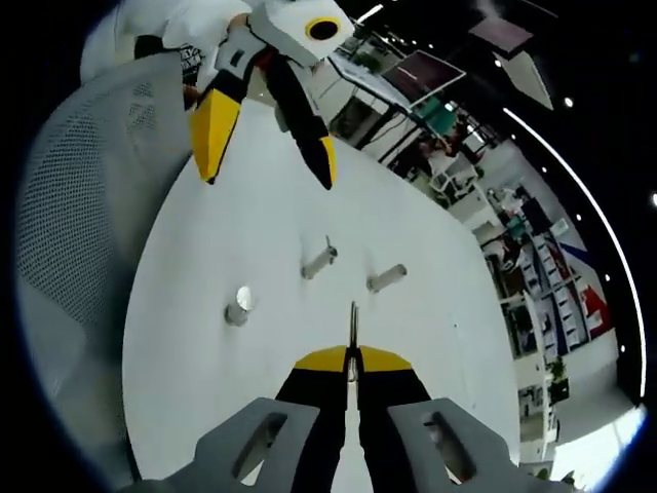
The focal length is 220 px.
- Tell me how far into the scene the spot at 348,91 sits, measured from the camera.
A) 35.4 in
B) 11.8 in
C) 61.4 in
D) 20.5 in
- C
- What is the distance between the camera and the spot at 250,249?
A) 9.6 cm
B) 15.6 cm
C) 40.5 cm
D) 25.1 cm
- D
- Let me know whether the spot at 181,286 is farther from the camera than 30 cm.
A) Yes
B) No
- B
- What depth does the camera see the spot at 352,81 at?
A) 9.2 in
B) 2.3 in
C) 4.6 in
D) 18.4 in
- D
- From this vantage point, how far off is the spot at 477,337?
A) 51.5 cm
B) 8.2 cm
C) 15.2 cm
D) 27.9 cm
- A
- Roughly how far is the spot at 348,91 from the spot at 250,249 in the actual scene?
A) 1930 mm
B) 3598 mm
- A
